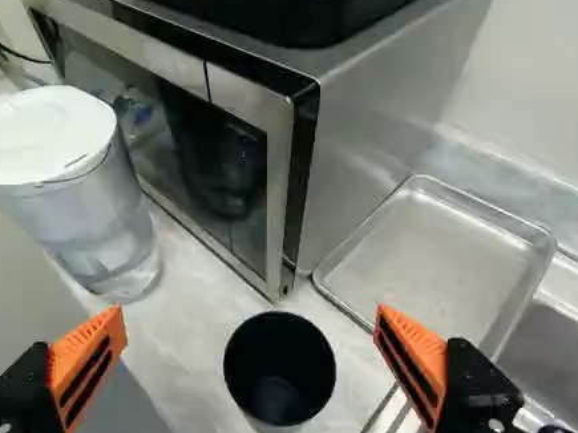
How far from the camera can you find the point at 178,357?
0.40m

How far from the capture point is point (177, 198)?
463 millimetres

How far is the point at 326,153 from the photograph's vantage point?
280 mm

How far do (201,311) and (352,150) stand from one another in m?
0.30

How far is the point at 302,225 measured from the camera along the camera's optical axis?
0.33 m

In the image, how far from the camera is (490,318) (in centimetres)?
46.4

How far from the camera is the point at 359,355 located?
42.0cm

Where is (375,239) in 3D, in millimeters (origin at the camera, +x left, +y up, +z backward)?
(-139, -40, -544)

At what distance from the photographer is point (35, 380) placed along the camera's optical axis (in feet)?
0.33

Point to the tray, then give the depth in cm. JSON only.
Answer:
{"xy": [448, 255], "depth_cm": 53.5}

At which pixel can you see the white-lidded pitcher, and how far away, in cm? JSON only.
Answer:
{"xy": [64, 187], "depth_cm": 26.5}

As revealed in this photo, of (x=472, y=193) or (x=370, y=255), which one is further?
(x=472, y=193)

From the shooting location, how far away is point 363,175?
1.318 feet

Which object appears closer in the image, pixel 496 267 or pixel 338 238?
pixel 338 238

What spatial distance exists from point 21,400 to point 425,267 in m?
0.52

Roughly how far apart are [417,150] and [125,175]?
464 millimetres

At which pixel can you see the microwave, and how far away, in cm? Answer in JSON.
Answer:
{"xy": [375, 134], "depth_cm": 35.5}

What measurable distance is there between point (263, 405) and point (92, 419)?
3.308 feet

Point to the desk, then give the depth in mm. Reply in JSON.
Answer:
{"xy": [190, 367], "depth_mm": 395}

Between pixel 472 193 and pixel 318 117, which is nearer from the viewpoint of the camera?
pixel 318 117

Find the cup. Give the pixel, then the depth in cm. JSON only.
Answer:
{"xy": [277, 367], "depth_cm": 37.2}

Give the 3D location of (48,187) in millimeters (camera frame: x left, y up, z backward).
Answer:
(213, 26, -257)
